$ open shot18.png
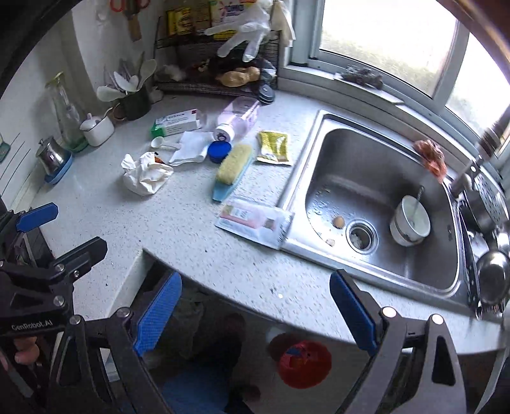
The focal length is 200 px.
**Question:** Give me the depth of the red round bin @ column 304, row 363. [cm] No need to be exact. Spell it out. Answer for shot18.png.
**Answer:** seventy-one centimetres

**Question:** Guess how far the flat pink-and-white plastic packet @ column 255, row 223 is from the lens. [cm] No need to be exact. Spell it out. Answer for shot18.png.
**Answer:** twenty-seven centimetres

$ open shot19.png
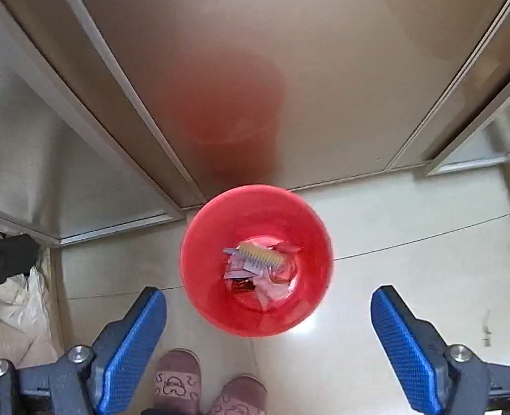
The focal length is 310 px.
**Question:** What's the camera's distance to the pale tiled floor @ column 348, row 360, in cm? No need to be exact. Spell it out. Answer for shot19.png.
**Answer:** fifty-eight centimetres

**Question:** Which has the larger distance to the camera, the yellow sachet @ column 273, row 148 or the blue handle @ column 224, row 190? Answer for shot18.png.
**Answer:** the yellow sachet

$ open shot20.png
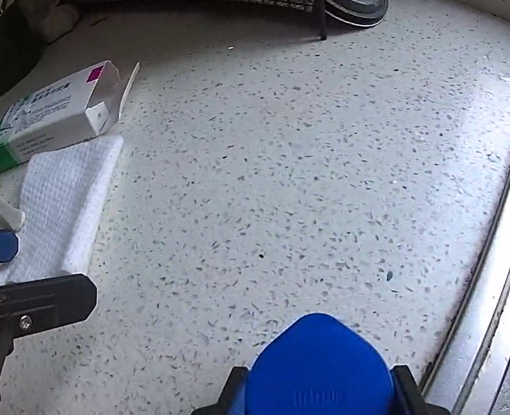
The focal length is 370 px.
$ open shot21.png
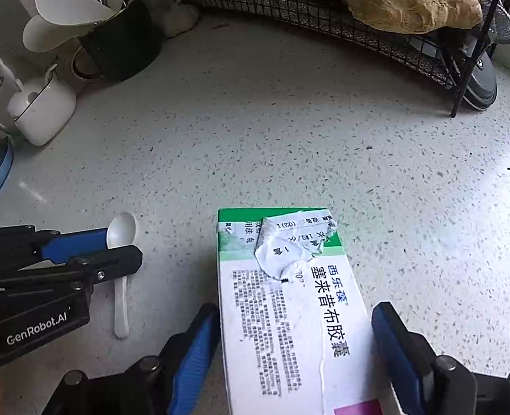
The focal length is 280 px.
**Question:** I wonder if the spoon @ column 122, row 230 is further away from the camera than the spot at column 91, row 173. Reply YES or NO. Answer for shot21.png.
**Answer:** NO

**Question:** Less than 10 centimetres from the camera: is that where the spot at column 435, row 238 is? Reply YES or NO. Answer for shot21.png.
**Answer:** NO

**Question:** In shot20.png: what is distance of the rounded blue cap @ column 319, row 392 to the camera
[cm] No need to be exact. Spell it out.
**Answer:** nine centimetres

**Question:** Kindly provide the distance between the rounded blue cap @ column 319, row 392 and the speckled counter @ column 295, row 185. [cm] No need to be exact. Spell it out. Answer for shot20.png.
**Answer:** ten centimetres

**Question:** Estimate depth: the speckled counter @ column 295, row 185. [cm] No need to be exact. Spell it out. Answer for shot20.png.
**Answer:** seventeen centimetres

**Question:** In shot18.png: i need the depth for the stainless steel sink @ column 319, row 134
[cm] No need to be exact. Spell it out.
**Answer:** forty centimetres

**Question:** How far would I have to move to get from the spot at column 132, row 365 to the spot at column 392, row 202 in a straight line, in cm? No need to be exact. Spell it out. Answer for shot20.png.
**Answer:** fourteen centimetres

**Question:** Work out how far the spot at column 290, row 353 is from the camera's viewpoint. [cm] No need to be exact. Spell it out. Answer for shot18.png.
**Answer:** seventy-four centimetres

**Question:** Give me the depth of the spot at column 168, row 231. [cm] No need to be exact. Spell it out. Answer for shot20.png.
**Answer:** seventeen centimetres

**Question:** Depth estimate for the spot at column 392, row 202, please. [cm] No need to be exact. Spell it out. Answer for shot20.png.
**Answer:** sixteen centimetres

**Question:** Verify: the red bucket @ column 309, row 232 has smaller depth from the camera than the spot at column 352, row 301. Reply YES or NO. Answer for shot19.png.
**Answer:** YES

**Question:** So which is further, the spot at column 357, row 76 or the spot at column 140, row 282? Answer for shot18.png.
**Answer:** the spot at column 357, row 76

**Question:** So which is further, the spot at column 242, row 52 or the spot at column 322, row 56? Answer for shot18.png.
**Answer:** the spot at column 322, row 56

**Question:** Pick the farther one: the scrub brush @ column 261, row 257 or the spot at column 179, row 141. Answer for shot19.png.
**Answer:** the scrub brush @ column 261, row 257

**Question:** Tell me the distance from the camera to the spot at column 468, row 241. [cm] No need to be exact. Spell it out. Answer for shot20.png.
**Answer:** fourteen centimetres

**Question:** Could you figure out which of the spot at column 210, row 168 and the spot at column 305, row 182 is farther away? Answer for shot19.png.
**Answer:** the spot at column 305, row 182

